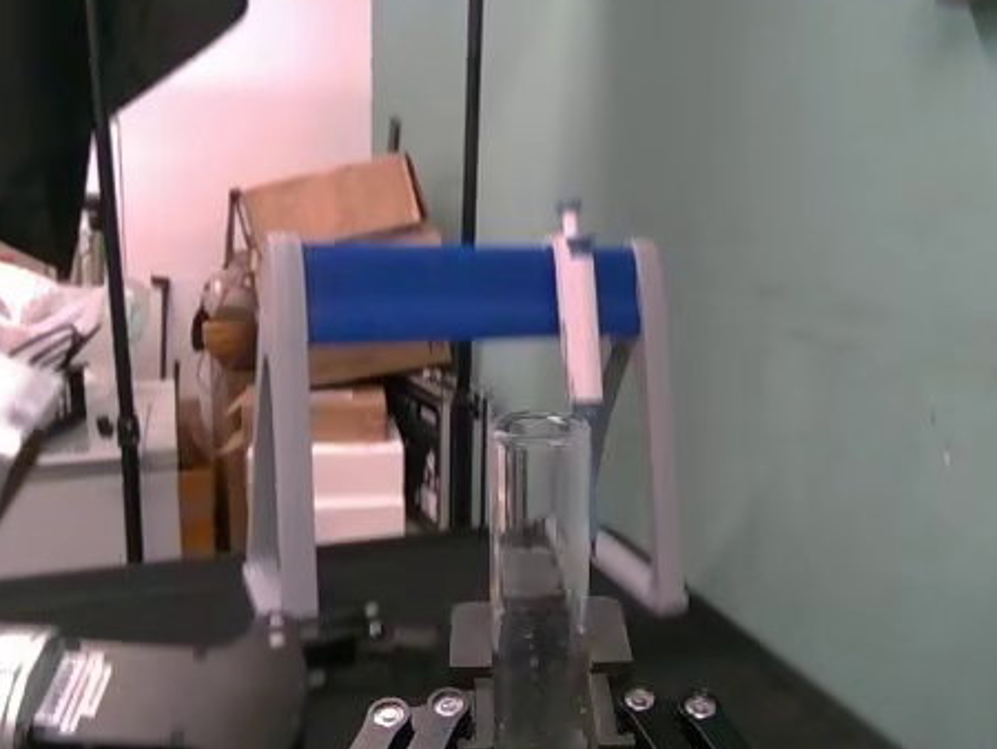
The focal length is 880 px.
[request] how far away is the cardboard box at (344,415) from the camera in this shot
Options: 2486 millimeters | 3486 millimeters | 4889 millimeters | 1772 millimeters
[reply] 1772 millimeters
